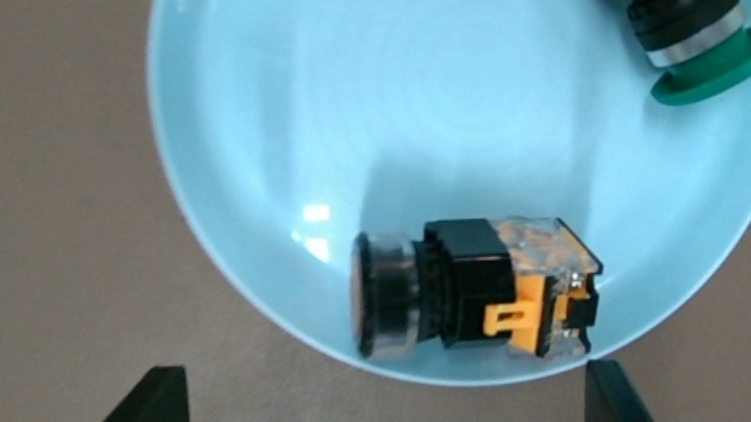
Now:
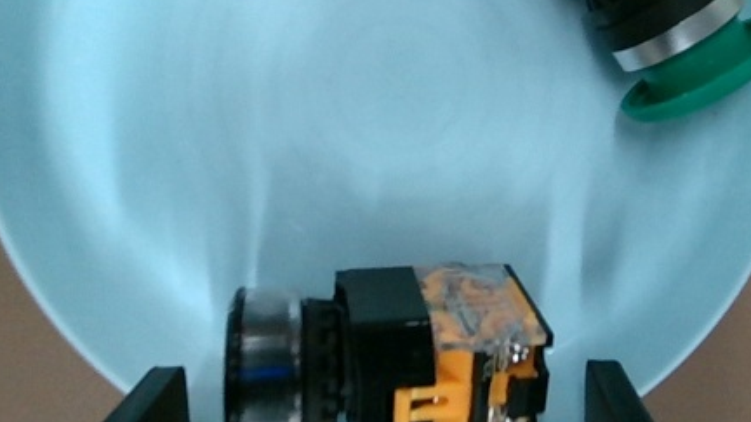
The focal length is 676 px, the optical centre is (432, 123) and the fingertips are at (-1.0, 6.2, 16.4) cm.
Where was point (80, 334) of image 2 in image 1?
[231, 267]
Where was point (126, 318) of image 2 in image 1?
[262, 258]
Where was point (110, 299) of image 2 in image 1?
[250, 243]
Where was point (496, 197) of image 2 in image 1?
[549, 165]
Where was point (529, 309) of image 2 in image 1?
[582, 249]
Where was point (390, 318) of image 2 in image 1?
[479, 253]
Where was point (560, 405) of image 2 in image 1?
[605, 323]
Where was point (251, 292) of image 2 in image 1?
[372, 234]
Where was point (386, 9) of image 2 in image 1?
[467, 16]
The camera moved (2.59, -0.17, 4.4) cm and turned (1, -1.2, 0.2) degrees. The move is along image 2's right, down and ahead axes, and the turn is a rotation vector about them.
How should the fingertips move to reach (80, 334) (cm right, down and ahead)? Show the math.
Match in image 1: (231, 267)
Lens distortion: small
Without the rotation = (231, 267) rotated by (-1, 1.2, -0.2) degrees = (246, 279)
Disparity in x = 246 - 80 = 166 px
Pixels from centre = 246 - 432 = -186 px
Depth = (focal length × move right - pixels from centre × move ahead) / disparity = (676 × 2.59 - (-186) × 4.4) / 166 = (1750.84 - (-818.4)) / 166 = 2569.24 / 166 = 15.5 cm
Right of the camera = (x - centre x) × depth / focal length = (80 - 432) × 15.5 / 676 = -8.1 cm
Down from the camera = (y - centre y) × depth / focal length = (334 - 123) × 15.5 / 676 = 4.8 cm
Offset = (right, down, depth) - fingertips = (-8.1, 4.8, 15.5) - (-1.0, 6.2, 16.4) = (-7.1, -1.4, -0.9) cm
Would closing now pinch that exact spot? no
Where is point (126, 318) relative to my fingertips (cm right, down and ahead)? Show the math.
Match in image 1: (262, 258)
Lens distortion: small
Without the rotation = (262, 258) rotated by (-1, 1.2, -0.2) degrees = (277, 270)
Disparity in x = 277 - 126 = 151 px
Pixels from centre = 277 - 432 = -155 px
Depth = (focal length × move right - pixels from centre × move ahead) / disparity = (676 × 2.59 - (-155) × 4.4) / 151 = (1750.84 - (-682)) / 151 = 2432.84 / 151 = 16.1 cm
Right of the camera = (x - centre x) × depth / focal length = (126 - 432) × 16.1 / 676 = -7.3 cm
Down from the camera = (y - centre y) × depth / focal length = (318 - 123) × 16.1 / 676 = 4.6 cm
Offset = (right, down, depth) - fingertips = (-7.3, 4.6, 16.1) - (-1.0, 6.2, 16.4) = (-6.3, -1.6, -0.3) cm
Would closing now pinch that exact spot? no
